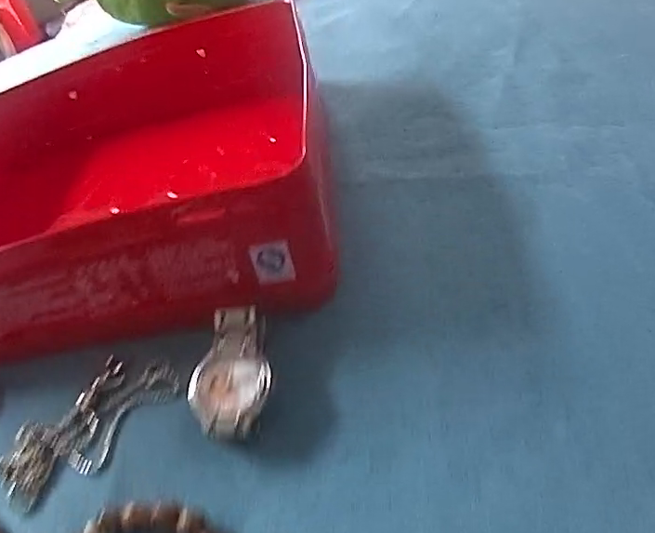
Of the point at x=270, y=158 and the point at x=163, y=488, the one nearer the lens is the point at x=163, y=488.
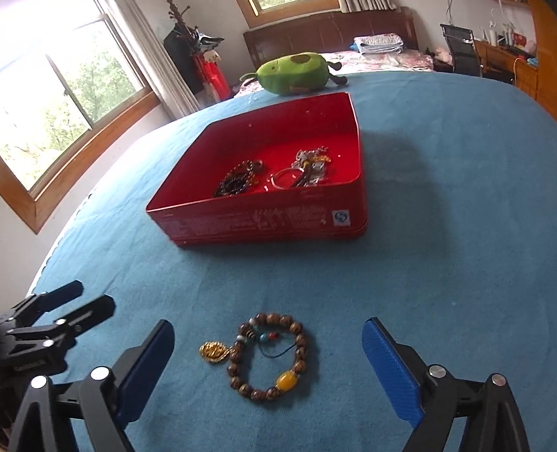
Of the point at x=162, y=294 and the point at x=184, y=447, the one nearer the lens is the point at x=184, y=447.
